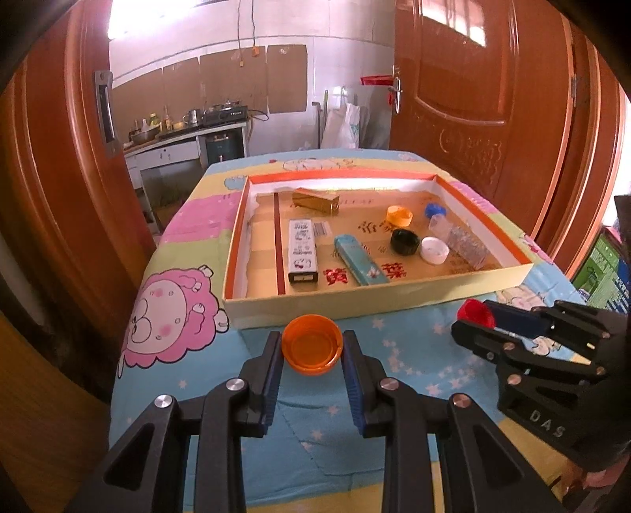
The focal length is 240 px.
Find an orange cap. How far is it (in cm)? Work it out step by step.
Location: (312, 339)
Edge pixels: (312, 314), (312, 375)
Span in the image = 375 - 314 = 61 px
Actual span ~ 3.0 cm
Depth = focal length * actual span / span in the image = 240 * 3.0 / 61 = 11.8 cm
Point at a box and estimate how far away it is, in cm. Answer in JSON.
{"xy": [266, 298], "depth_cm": 14.9}
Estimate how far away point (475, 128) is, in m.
0.521
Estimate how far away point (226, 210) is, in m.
0.302
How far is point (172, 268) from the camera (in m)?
0.215
